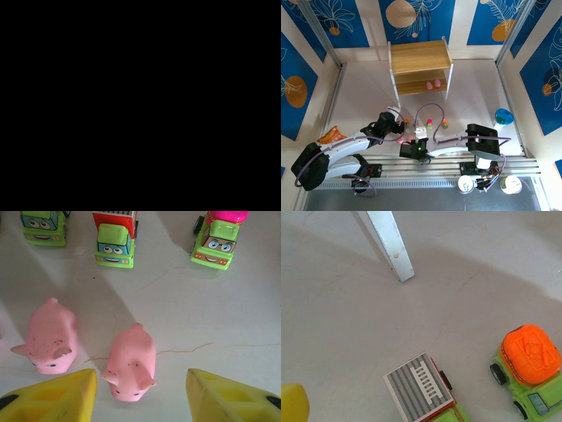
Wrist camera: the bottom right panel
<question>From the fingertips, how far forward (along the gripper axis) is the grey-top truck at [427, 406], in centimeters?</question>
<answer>~2.3 cm</answer>
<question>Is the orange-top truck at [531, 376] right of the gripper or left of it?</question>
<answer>Right</answer>
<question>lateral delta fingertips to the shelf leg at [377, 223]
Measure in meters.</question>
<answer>Left by 0.032 m</answer>
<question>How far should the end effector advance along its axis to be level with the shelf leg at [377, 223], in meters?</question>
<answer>~0.071 m</answer>
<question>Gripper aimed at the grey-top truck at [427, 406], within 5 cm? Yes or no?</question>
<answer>Yes</answer>
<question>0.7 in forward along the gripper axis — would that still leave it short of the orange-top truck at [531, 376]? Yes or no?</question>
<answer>Yes</answer>
